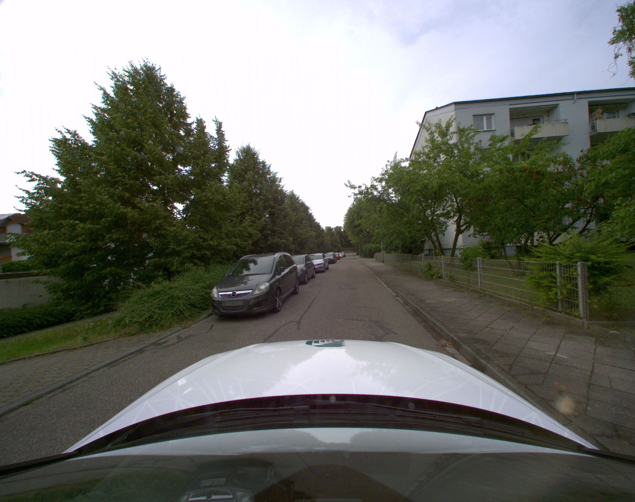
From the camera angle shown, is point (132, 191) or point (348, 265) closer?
point (132, 191)

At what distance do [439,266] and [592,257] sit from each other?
19.7ft

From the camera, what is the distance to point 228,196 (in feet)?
31.7

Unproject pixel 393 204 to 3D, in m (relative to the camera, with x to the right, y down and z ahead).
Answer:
(4.05, -2.55, 13.45)

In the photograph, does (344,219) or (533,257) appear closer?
(533,257)

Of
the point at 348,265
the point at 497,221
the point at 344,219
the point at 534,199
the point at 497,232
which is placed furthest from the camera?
the point at 344,219

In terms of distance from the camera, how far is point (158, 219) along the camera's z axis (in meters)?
8.34

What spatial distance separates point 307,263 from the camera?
499 inches

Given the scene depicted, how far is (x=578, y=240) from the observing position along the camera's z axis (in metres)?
4.52

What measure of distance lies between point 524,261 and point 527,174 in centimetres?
398

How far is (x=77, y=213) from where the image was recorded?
25.6ft

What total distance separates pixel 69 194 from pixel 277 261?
7178mm

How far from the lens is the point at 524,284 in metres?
4.58

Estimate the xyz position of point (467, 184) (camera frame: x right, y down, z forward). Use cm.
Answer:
(588, -258, 961)

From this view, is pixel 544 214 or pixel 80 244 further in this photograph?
pixel 80 244

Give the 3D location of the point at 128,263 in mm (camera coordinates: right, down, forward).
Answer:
(-6912, 474, 8513)

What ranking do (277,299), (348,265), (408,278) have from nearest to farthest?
(277,299) < (408,278) < (348,265)

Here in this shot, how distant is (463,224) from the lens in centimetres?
1361

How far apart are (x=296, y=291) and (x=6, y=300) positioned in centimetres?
1290

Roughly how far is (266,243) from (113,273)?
10915mm

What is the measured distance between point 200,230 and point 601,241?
40.8 feet

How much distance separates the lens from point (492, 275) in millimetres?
6072

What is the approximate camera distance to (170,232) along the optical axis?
28.2 ft
